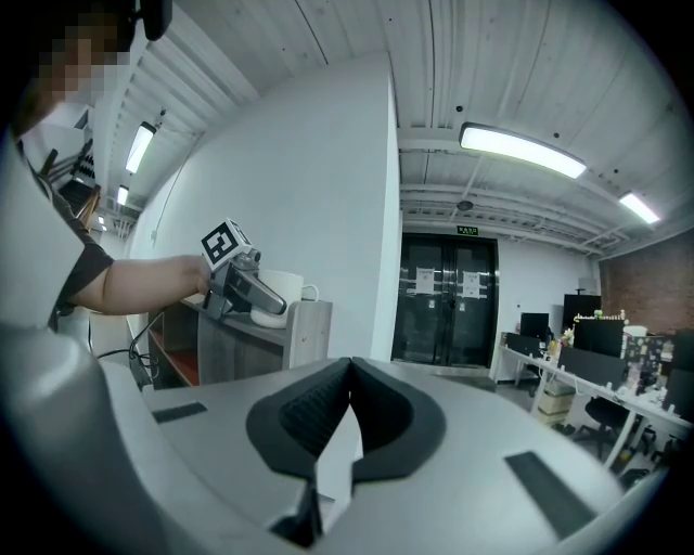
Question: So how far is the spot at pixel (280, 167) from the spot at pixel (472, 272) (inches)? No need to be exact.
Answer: 128 in

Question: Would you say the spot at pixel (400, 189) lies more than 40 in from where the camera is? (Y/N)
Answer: Y

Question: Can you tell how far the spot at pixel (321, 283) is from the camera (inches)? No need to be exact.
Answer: 14 in

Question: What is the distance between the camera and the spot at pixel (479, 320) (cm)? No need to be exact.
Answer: 240 cm

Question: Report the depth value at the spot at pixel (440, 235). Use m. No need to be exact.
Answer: 2.84 m

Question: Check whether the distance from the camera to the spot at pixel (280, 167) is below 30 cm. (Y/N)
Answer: N

